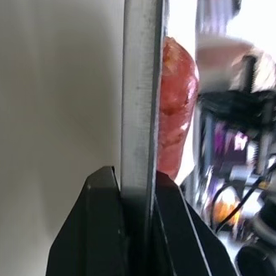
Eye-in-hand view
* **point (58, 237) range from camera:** 6 centimetres
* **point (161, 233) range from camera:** 6 centimetres
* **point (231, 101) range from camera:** 33 centimetres
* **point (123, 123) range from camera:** 7 centimetres
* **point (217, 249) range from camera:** 7 centimetres
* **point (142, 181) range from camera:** 7 centimetres
